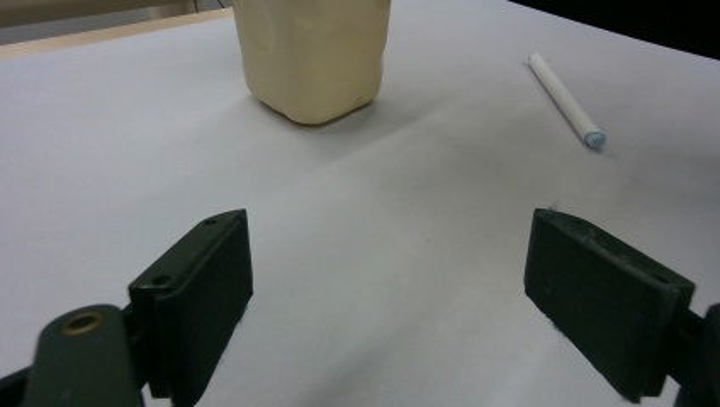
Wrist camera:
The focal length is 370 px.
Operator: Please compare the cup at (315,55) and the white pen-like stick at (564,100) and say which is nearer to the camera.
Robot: The cup
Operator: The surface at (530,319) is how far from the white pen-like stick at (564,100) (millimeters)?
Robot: 213 millimeters
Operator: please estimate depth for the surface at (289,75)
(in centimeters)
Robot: 23.1 centimeters
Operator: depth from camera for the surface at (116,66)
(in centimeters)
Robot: 31.4 centimeters
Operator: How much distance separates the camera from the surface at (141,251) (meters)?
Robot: 0.175 meters
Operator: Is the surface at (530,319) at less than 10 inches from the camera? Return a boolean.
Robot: True
